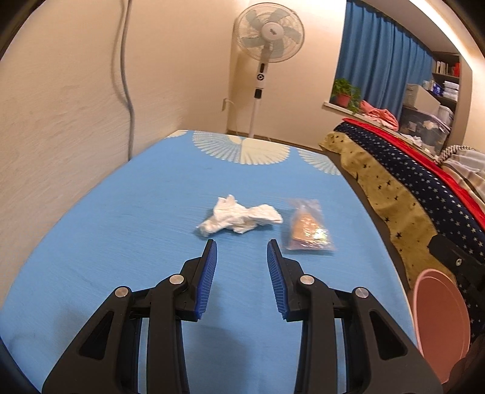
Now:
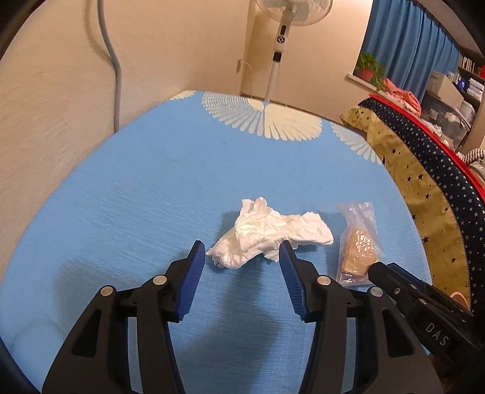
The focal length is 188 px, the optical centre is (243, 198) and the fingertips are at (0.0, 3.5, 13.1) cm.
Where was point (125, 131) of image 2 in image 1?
[136, 160]
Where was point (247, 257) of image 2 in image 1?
[220, 225]
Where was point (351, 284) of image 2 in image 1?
[302, 248]
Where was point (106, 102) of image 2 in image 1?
[122, 137]
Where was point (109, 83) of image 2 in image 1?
[125, 122]
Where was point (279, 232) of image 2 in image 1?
[241, 214]
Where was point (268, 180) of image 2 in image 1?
[241, 191]
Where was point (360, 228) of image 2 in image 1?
[307, 214]
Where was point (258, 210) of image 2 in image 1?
[228, 202]
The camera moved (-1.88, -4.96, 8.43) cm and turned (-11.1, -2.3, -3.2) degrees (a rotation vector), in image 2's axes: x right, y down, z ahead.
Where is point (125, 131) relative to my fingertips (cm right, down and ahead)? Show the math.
Same point in image 1: (136, 160)
Lens distortion: too large to triangulate
Depth by eye ≈ 21.4 cm
Right of the camera ≈ -16.6 cm
Down from the camera ≈ -9.4 cm
From the fingertips = (right, down, depth) - fingertips = (-16.6, -9.4, 21.4) - (0.0, 3.5, 13.1) = (-16.6, -12.9, 8.3) cm
Would closing now pinch that exact spot? no
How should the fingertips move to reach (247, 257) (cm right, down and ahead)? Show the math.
Same point in image 1: (220, 225)
Lens distortion: small
Corrected for the turn = (220, 225) rotated by (11.1, 2.3, 3.2) degrees = (227, 187)
Shift in y = 187 - 257 = -70 px
Pixels from centre = 187 - 198 = -11 px
Depth = (focal length × move down - pixels from centre × move ahead) / shift = (188 × (-4.96) - (-11) × 8.43) / (-70) = (-932.48 - (-92.73)) / (-70) = -839.75 / (-70) = 12.0 cm
Right of the camera = (x - centre x) × depth / focal length = (247 - 243) × 12.0 / 188 = 0.3 cm
Down from the camera = (y - centre y) × depth / focal length = (257 - 198) × 12.0 / 188 = 3.8 cm
From the fingertips = (right, down, depth) - fingertips = (0.3, 3.8, 12.0) - (0.0, 3.5, 13.1) = (0.3, 0.3, -1.1) cm
Would closing now pinch that exact spot? yes
